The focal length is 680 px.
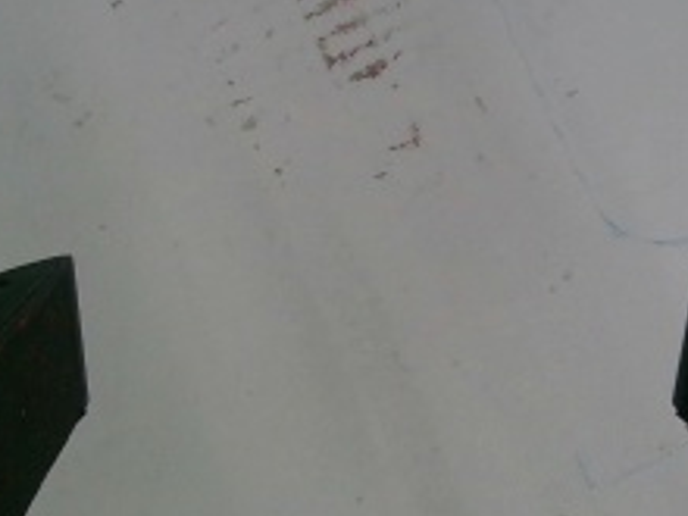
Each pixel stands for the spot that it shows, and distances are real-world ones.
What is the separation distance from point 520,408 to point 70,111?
218 millimetres

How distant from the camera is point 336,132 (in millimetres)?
279

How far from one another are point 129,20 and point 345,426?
188 millimetres

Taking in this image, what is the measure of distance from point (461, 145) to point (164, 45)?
130 millimetres

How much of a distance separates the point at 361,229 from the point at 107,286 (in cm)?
10.4

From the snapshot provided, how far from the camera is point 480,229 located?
0.916ft

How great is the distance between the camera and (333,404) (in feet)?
0.881

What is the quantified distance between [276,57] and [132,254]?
0.328 feet

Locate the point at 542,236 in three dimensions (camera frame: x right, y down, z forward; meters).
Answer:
(0.081, -0.009, 0.281)

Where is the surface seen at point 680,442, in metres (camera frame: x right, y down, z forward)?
(0.134, 0.073, 0.277)

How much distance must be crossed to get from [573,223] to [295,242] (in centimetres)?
11.4

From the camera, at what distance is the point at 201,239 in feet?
0.889

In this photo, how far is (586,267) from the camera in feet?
0.922

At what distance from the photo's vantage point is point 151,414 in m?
0.263

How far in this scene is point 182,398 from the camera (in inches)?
10.42

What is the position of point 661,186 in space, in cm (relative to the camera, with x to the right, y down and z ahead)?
(13.2, -3.0, 28.7)

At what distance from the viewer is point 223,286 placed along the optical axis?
10.63 inches

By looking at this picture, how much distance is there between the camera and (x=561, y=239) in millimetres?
281
